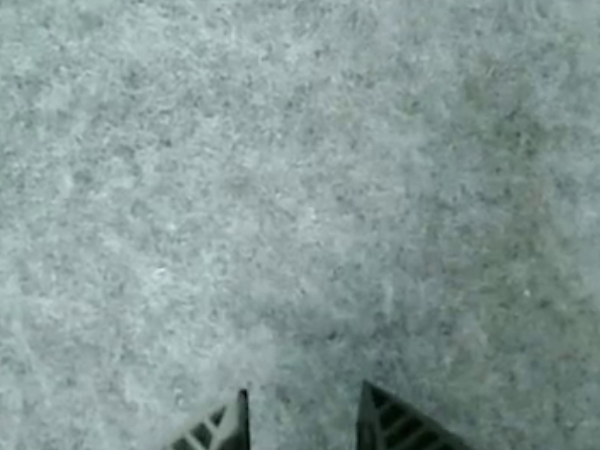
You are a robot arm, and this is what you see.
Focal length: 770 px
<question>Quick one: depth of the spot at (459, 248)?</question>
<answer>15.2 cm.</answer>
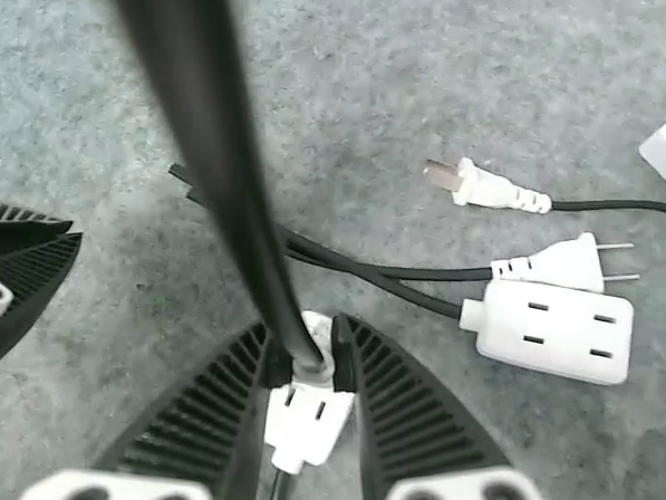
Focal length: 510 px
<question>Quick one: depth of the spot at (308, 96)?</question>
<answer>23.8 cm.</answer>
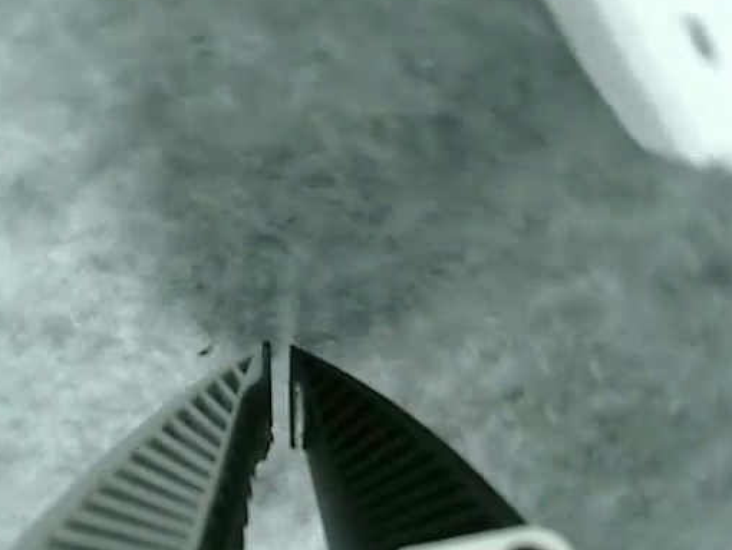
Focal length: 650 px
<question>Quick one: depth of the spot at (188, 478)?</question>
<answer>8.9 cm.</answer>
